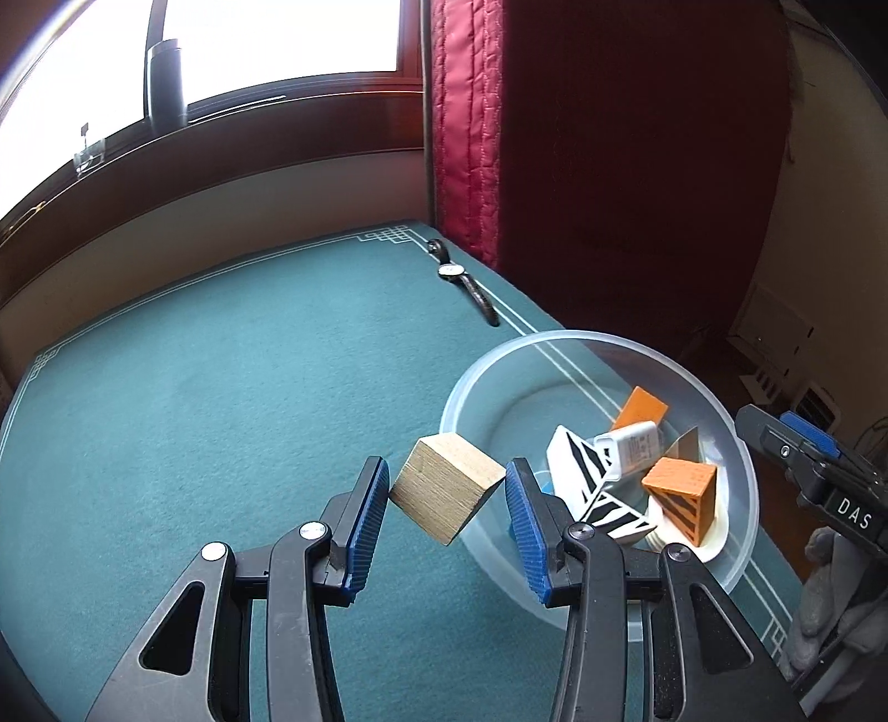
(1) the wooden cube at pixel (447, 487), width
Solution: I'd estimate 32mm.
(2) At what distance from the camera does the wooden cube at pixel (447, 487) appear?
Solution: Approximately 115mm.
